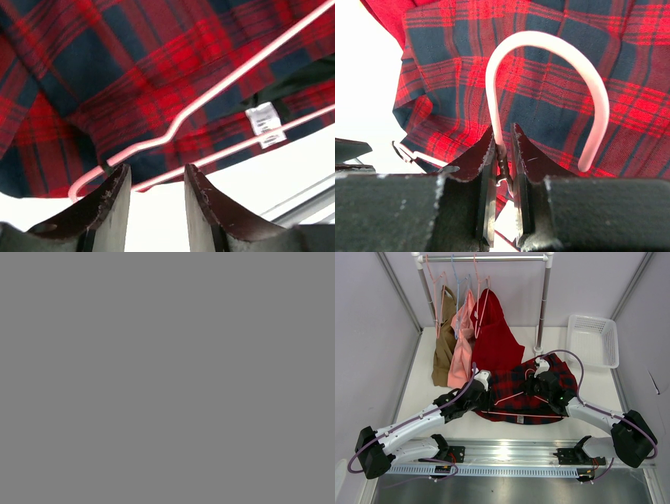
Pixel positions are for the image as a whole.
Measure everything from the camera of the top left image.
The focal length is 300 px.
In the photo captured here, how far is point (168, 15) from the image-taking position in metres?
0.225

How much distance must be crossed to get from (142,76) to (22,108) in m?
0.091

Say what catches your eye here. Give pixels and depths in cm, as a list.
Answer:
- skirt [105,27]: 22.0 cm

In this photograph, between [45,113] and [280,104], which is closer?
[45,113]

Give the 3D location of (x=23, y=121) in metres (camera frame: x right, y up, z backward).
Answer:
(-0.112, 0.004, -0.227)

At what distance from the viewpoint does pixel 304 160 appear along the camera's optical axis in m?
0.343

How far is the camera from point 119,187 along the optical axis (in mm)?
115

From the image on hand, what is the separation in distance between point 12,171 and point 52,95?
66 millimetres

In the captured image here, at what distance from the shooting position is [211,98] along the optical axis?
251 mm

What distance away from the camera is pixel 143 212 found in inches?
11.41

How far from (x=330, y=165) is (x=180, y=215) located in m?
0.192

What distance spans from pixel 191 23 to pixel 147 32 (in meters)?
0.034

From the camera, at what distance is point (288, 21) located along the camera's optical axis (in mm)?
273

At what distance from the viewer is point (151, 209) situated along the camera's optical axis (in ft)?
0.958

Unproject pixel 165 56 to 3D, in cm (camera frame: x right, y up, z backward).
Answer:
(-0.3, 5.5, -23.5)

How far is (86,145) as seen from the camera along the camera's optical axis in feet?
0.816

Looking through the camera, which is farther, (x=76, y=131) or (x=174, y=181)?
(x=174, y=181)

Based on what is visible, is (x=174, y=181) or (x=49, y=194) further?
(x=174, y=181)
